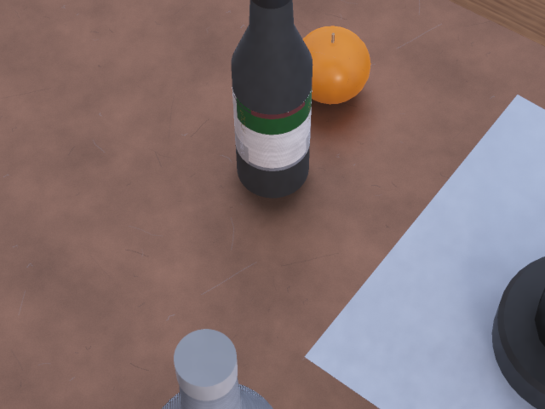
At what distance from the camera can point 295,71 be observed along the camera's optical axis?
83.9cm

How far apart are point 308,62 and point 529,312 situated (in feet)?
0.80

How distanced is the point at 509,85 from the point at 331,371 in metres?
0.31

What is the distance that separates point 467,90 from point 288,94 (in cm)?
23.4

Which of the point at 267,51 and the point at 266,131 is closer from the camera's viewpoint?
the point at 267,51

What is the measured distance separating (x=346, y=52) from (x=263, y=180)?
128mm

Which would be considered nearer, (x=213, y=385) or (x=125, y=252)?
(x=213, y=385)

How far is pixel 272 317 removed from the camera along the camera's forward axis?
904mm

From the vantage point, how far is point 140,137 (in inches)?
39.16

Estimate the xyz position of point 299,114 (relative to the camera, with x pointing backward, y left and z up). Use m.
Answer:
(-0.877, -0.020, 0.067)

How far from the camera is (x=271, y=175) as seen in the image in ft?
3.06

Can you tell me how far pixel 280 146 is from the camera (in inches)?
35.46

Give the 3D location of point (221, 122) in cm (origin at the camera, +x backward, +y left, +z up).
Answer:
(-100.3, 4.3, 7.0)

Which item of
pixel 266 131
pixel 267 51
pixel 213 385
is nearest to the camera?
pixel 213 385

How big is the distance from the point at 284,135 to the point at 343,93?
0.11 meters

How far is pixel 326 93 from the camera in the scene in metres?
0.98

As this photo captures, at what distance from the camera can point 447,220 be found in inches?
37.37

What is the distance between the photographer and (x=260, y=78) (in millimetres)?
837

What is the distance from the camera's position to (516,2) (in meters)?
2.12

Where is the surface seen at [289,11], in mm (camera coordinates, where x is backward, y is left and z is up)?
(-800, -11, 132)

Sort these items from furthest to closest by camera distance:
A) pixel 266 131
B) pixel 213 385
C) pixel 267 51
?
1. pixel 266 131
2. pixel 267 51
3. pixel 213 385

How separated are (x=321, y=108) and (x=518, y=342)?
27.6cm

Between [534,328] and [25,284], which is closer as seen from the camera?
[534,328]
